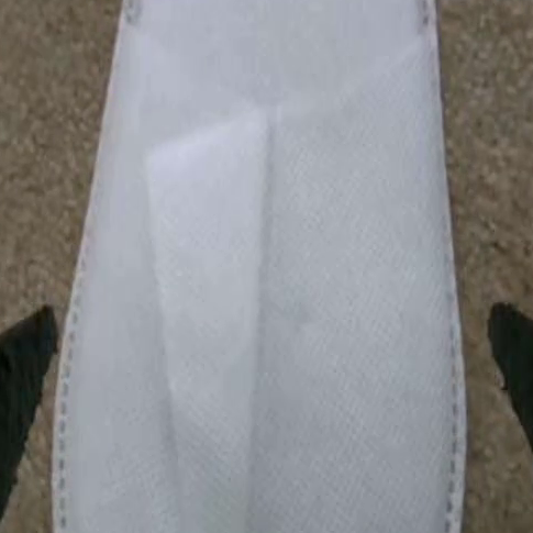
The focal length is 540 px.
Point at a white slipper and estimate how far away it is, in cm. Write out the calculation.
Position in the image: (276, 319)
Edge pixels: (70, 304), (457, 304)
Apparent span = 457 - 70 = 387 px
Real span ~ 10.8 cm
Depth = focal length * real span / apparent span = 540 * 10.8 / 387 = 15.1 cm
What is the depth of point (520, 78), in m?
0.15
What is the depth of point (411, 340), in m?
0.14
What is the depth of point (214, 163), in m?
0.15
